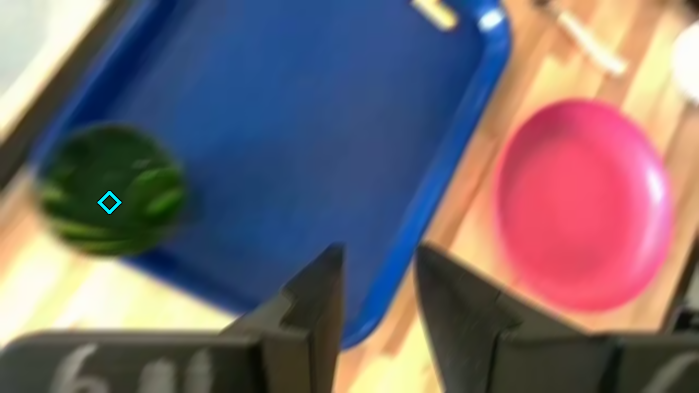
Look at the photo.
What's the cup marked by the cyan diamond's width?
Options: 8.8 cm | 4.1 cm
8.8 cm
